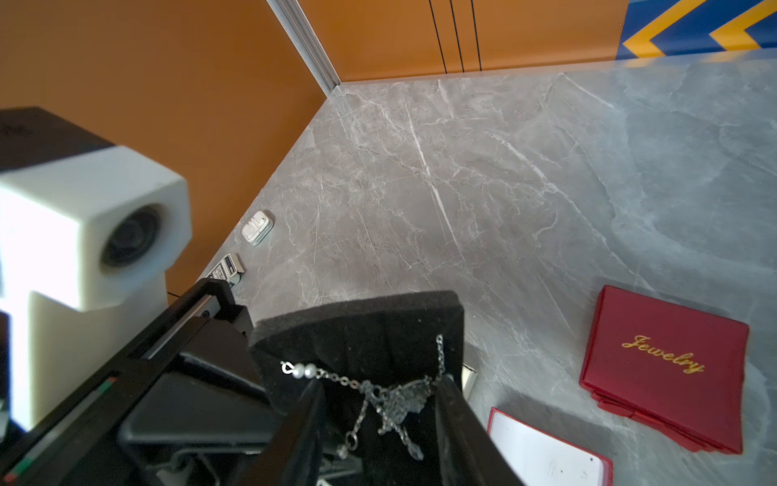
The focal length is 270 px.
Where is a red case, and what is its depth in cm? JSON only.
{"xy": [643, 383], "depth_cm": 20.8}
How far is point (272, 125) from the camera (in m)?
0.66
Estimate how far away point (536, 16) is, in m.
0.41
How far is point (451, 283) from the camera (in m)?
0.33
